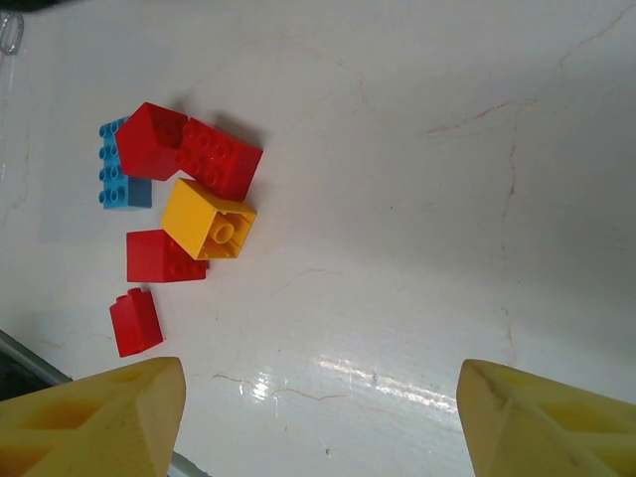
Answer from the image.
**Question:** the yellow lego at (211, 226), width
Give it in mm. A rough figure will do.
**Answer:** 35

**Question:** Along its longest axis, how long is the yellow lego at (211, 226)? Give it in mm. A rough figure will do.
**Answer:** 49

**Question:** Which object, the yellow lego at (211, 226) or the blue lego at (124, 193), has more distance to the camera?
**Answer:** blue lego

